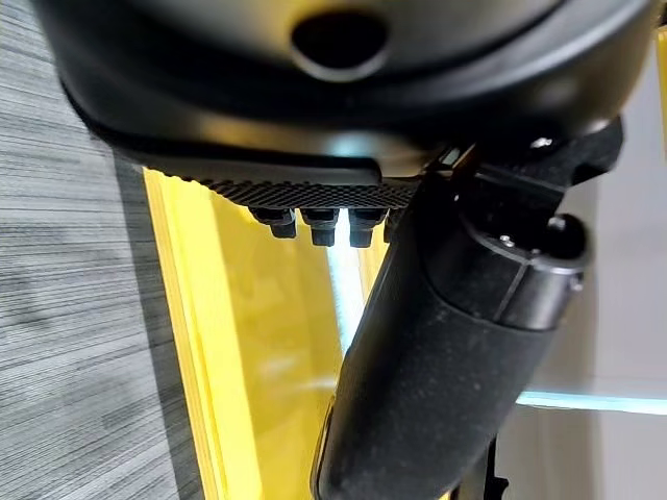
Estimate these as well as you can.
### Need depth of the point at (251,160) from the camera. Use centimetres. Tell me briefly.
The point at (251,160) lies at roughly 6.1cm from the camera.

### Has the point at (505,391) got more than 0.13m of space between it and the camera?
no

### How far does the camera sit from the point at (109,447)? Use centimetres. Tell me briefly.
The point at (109,447) lies at roughly 57.0cm from the camera.

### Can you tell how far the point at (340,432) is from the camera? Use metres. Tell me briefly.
From the viewpoint of this photo, the point at (340,432) is 0.087m away.

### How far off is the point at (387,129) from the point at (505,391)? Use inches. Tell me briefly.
The distance from the point at (505,391) to the point at (387,129) is 2.4in.

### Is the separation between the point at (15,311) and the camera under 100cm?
yes

